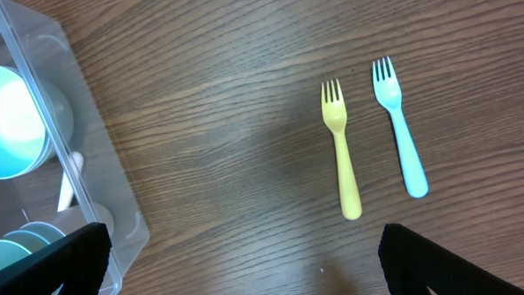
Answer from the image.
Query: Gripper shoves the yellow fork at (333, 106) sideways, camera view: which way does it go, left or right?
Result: right
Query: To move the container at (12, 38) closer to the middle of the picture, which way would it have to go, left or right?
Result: right
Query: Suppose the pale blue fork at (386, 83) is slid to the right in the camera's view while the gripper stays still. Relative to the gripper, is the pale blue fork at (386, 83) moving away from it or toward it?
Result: away from it
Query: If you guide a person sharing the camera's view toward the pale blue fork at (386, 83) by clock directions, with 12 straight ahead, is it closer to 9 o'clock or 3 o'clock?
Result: 3 o'clock
